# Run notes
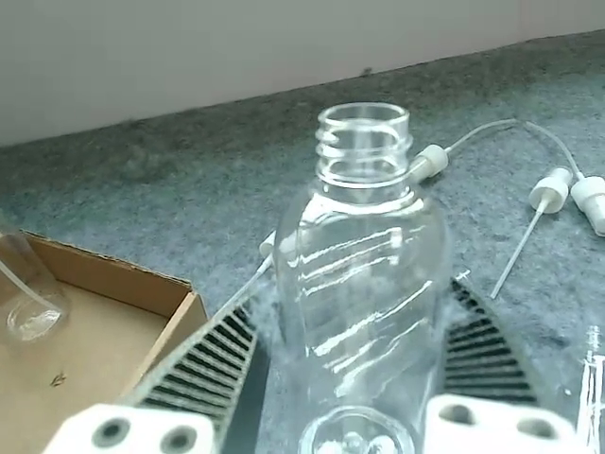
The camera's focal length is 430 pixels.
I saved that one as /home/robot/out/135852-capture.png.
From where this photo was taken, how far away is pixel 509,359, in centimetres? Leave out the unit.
9.1

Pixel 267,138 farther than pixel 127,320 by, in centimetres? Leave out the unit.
14.0

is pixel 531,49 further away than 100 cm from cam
no

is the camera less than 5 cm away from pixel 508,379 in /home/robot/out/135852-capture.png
no

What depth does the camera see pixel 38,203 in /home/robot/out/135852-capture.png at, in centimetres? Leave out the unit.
35.7

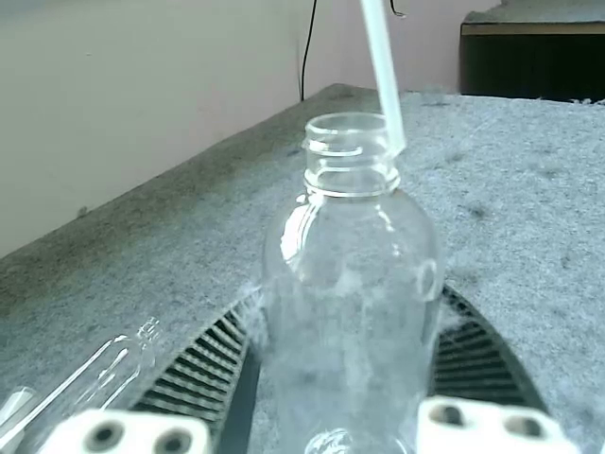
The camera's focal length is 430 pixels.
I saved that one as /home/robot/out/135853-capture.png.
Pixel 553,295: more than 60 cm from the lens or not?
no

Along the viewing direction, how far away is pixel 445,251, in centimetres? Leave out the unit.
32.9

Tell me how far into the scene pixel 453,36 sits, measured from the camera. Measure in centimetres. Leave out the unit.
104.4

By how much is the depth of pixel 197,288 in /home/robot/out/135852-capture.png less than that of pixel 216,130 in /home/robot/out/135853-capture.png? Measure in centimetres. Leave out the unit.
30.5

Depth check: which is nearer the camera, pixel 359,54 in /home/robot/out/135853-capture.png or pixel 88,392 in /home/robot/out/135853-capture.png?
pixel 88,392 in /home/robot/out/135853-capture.png

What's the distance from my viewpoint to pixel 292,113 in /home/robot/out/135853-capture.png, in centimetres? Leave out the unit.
65.6

